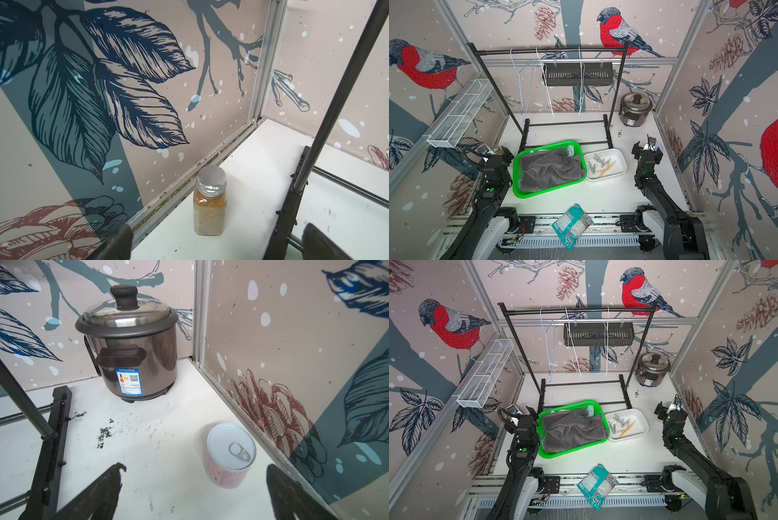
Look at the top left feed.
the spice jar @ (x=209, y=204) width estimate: 0.05m.
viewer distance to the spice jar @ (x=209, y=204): 0.24m.
